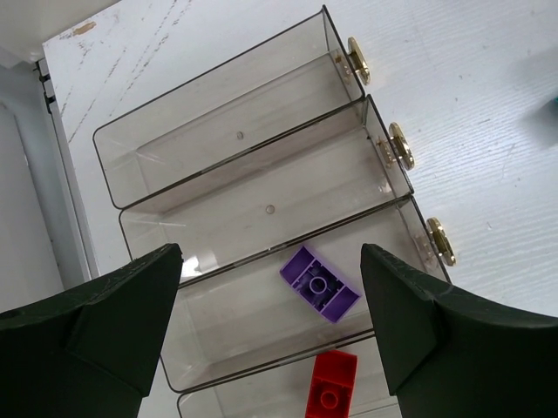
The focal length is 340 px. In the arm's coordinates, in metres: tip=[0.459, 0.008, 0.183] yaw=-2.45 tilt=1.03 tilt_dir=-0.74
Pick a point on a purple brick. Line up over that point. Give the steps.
Purple brick: pixel (319, 284)
Going straight down, the gripper lands at: (312, 253)
Offset right in the picture ≈ 0.007 m
Offset up in the picture ≈ -0.025 m
Picture right, in the arm's axes = (cos(yaw), sin(yaw)) = (cos(-2.45), sin(-2.45)) = (-0.770, -0.638)
Picture up, in the arm's axes = (-sin(yaw), cos(yaw)) = (0.638, -0.770)
Move = offset right × picture right + offset up × picture up = 0.007 × (-0.770, -0.638) + (-0.025) × (0.638, -0.770) = (-0.021, 0.015) m
Goal = tip + move = (0.459, 0.008) + (-0.021, 0.015) = (0.438, 0.023) m
Distance to move = √((-0.021)² + 0.015²) = 0.026 m
Lined up already (within 0.02 m)? 0.026 ≥ 0.02, so no
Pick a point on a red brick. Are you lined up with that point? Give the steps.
Red brick: pixel (332, 387)
Going straight down, the gripper lands at: (312, 253)
Offset right in the picture ≈ 0.015 m
Offset up in the picture ≈ -0.103 m
Picture right, in the arm's axes = (cos(yaw), sin(yaw)) = (cos(-2.45), sin(-2.45)) = (-0.770, -0.638)
Picture up, in the arm's axes = (-sin(yaw), cos(yaw)) = (0.638, -0.770)
Move = offset right × picture right + offset up × picture up = 0.015 × (-0.770, -0.638) + (-0.103) × (0.638, -0.770) = (-0.077, 0.070) m
Goal = tip + move = (0.459, 0.008) + (-0.077, 0.070) = (0.382, 0.078) m
Distance to move = √((-0.077)² + 0.070²) = 0.104 m
Lined up (within 0.02 m)? 0.104 ≥ 0.02, so no
